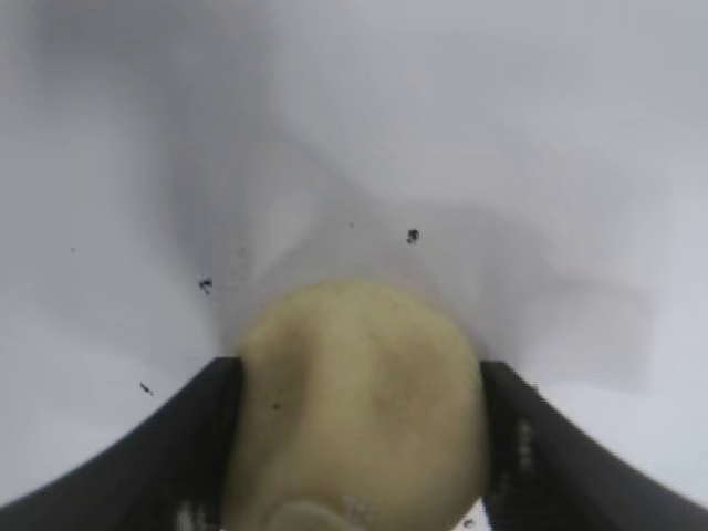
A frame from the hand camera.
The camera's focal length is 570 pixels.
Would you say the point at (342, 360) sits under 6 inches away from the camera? Yes.
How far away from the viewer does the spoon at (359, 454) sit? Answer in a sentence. I don't see the spoon anywhere in the frame.
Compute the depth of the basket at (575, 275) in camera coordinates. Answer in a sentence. I can't see the basket here.
